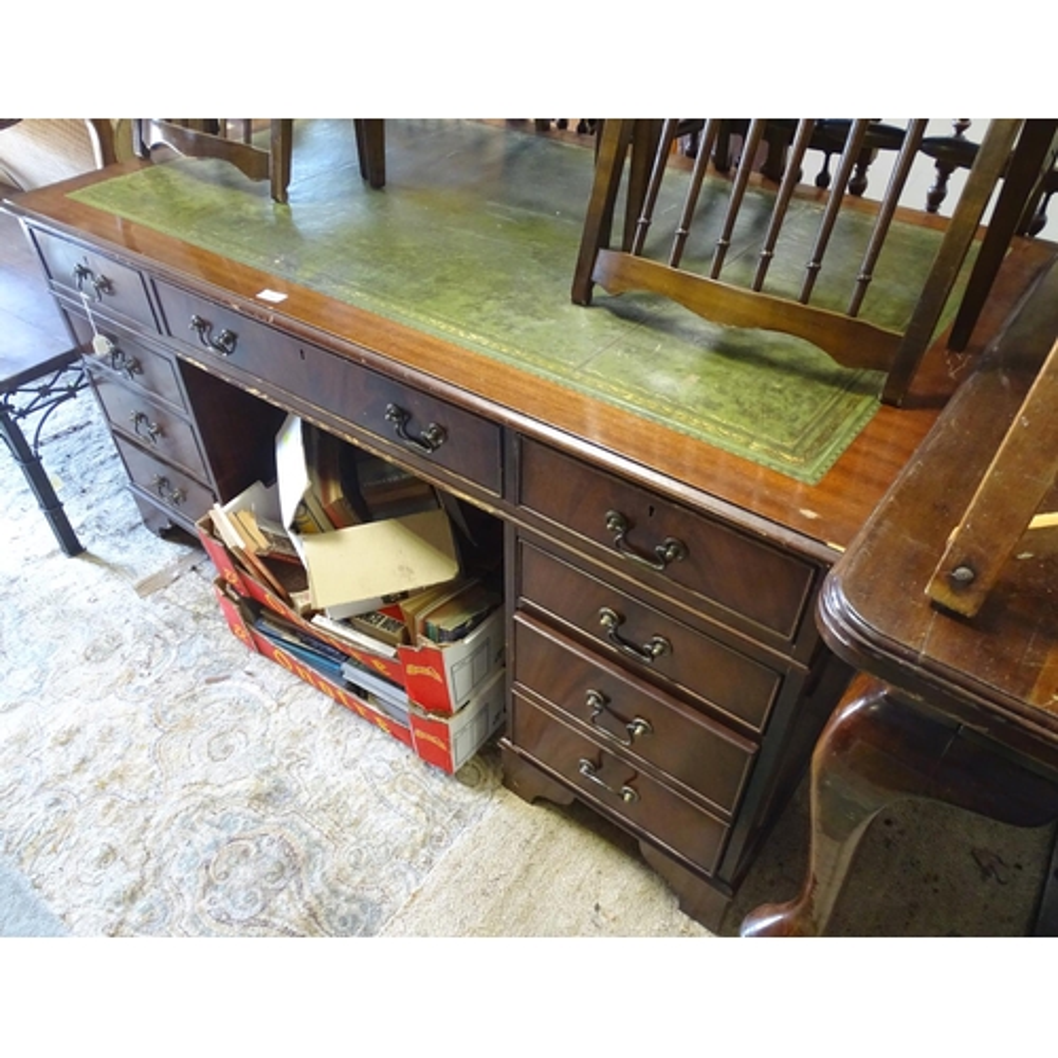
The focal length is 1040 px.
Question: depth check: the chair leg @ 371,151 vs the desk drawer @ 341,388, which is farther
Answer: The chair leg.

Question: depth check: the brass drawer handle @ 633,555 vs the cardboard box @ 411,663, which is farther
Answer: The cardboard box.

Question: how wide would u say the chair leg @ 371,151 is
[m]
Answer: Approximately 0.05 meters.

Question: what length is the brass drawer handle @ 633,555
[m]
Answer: Approximately 0.10 meters.

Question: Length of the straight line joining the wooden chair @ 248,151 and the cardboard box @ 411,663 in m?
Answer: Approximately 0.90 meters.

